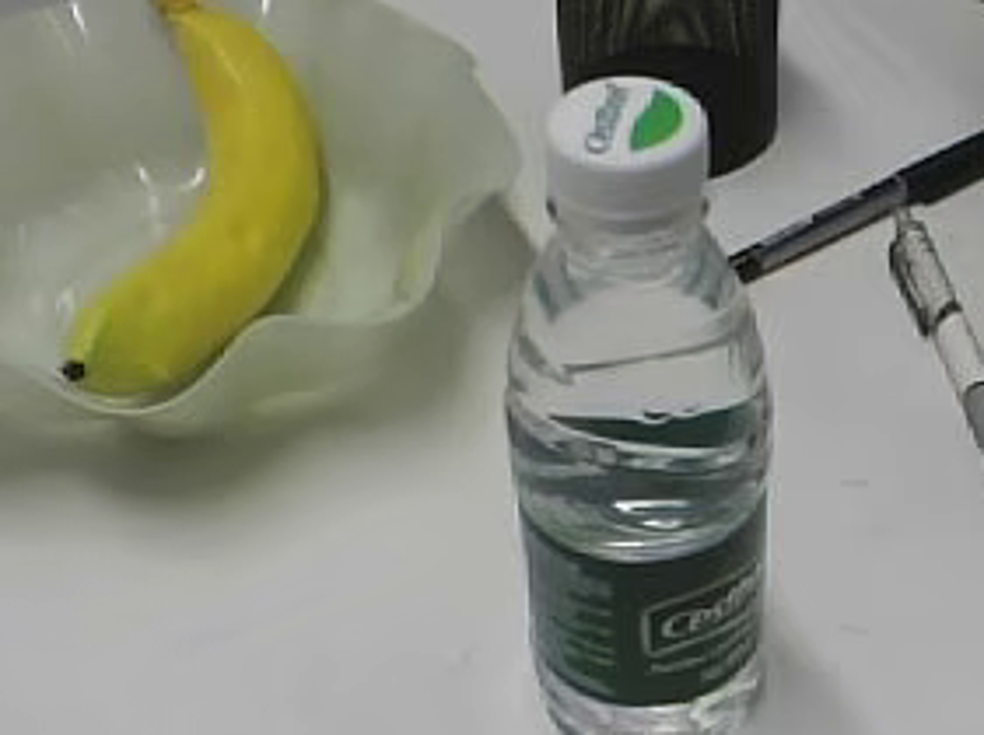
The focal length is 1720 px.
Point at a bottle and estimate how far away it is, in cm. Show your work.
Location: (639, 362)
Opposite edges: (509, 418), (768, 418)
Size in the image = 768 - 509 = 259 px
Real size: about 5.5 cm
Distance = focal length * real size / size in the image = 1720 * 5.5 / 259 = 36.5 cm
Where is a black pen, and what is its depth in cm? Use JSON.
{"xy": [978, 152], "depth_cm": 60.0}
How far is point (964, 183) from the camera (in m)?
0.599
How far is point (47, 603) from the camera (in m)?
0.472
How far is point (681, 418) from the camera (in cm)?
35.0
